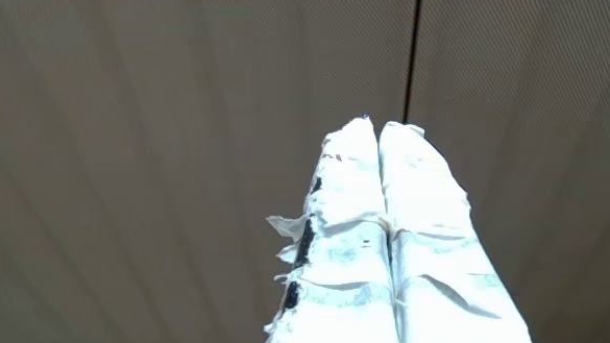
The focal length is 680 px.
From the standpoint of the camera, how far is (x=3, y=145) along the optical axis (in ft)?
1.27

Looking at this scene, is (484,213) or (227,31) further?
(484,213)

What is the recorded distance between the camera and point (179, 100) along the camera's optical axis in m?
0.36

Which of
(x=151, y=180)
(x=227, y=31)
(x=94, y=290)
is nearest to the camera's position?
(x=227, y=31)

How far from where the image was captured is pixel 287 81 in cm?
35.2

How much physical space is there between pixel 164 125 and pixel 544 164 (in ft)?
0.75

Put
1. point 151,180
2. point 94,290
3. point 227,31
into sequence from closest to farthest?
1. point 227,31
2. point 151,180
3. point 94,290

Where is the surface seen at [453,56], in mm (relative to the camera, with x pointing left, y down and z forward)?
(-74, -57, 340)

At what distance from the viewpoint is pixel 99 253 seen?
0.49m

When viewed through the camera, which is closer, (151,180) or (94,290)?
(151,180)

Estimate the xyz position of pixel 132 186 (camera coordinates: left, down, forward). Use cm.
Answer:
(10.6, 0.9, 42.2)

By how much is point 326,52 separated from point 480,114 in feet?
0.32

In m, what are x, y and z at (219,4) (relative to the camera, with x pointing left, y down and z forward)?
(0.039, -0.076, 0.312)

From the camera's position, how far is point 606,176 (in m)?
0.42

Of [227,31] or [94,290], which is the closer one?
[227,31]

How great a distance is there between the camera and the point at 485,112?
14.70 inches

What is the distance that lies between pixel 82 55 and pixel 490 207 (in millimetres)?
271

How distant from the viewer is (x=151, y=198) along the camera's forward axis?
1.429 feet

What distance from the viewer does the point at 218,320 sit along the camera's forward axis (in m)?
0.58

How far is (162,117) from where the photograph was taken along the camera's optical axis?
0.37m

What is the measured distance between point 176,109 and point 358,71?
0.10 m

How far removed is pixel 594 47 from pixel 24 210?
0.35m

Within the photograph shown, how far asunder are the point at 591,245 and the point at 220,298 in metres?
0.29
